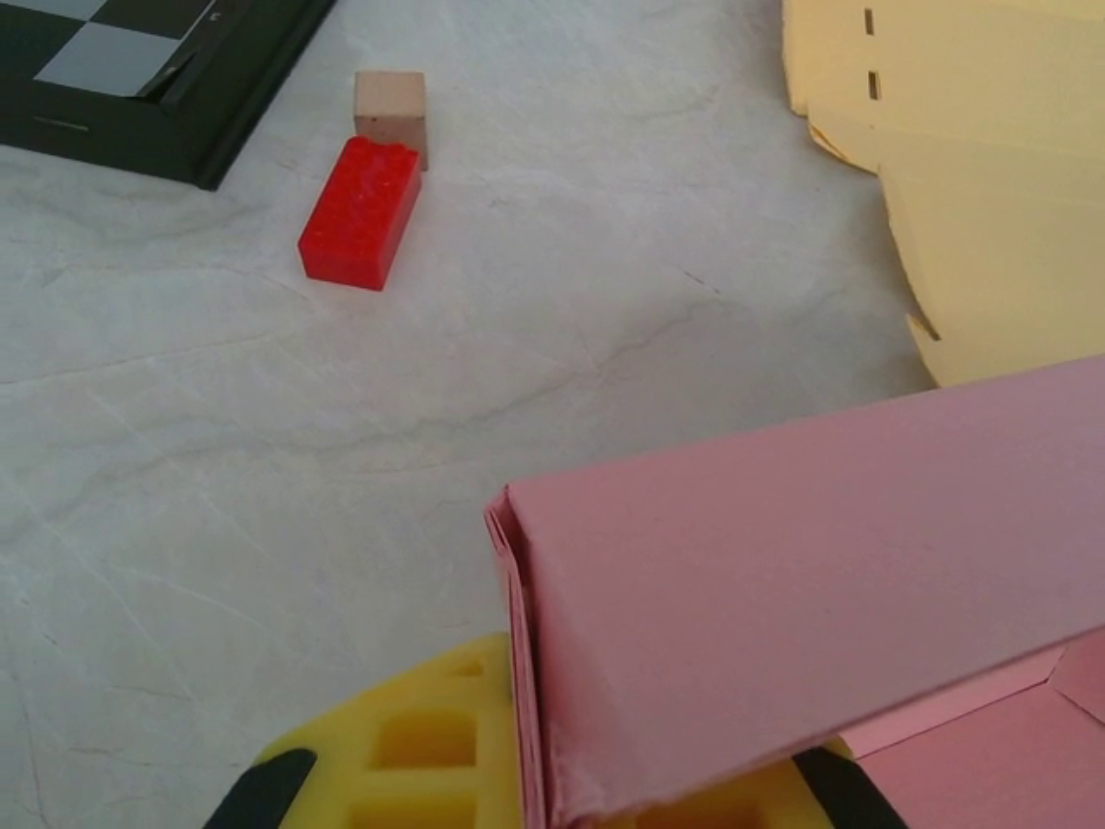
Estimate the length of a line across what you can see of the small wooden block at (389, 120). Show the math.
Actual span ≈ 2.9 cm
Edges: (354, 120), (425, 120)
Apparent span = 425 − 354 = 71 px
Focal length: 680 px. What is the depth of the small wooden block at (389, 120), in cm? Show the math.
Distance from the camera = focal length × actual span / apparent span = 680 × 2.9 / 71 = 27.8 cm
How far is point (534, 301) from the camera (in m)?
0.279
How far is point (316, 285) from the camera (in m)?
0.273
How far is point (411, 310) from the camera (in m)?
0.271
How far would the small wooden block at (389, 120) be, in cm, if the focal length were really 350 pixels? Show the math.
Distance from the camera = focal length × actual span / apparent span = 350 × 2.9 / 71 = 14.3 cm
